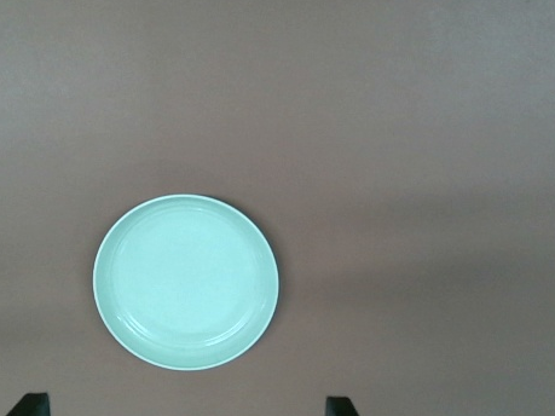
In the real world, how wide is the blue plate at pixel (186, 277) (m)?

About 0.198 meters across.

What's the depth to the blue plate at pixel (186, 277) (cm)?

52.2 centimeters or so.

